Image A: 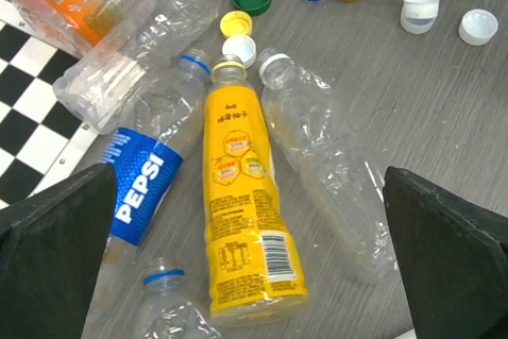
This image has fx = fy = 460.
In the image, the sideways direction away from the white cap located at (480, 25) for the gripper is left.
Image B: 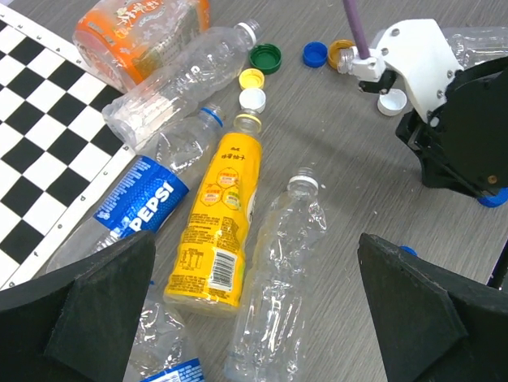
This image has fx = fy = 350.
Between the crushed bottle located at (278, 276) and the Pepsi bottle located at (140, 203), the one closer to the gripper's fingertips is the crushed bottle.
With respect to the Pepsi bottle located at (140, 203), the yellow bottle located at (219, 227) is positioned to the right in the frame.
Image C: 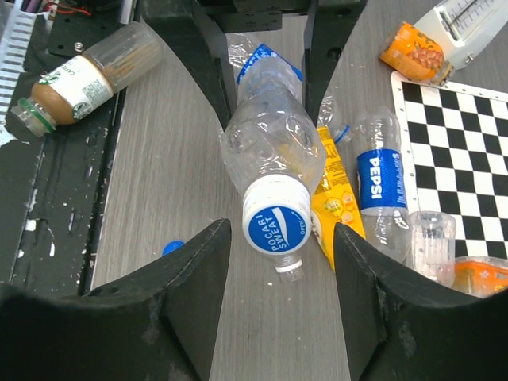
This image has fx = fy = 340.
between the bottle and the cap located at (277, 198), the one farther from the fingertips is the bottle.
